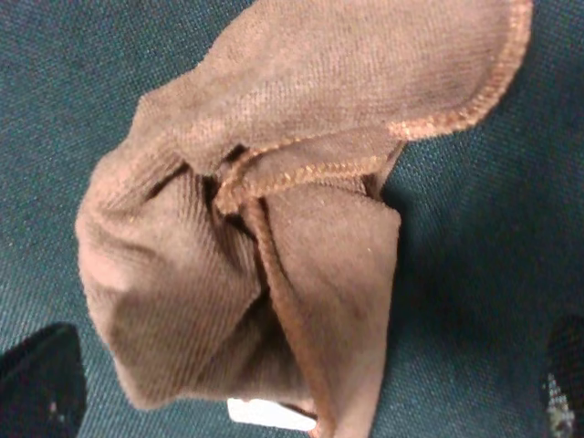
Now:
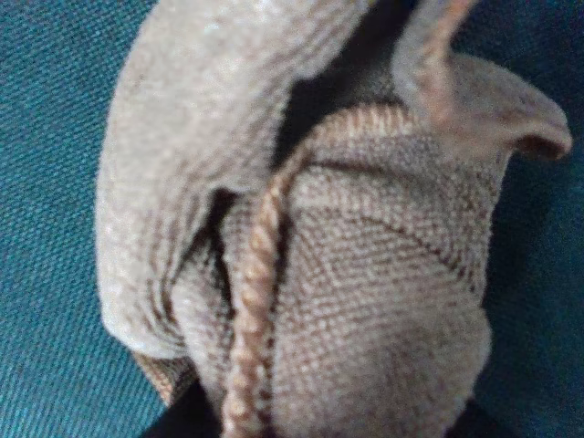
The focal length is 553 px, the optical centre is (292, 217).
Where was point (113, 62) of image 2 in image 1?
[157, 72]
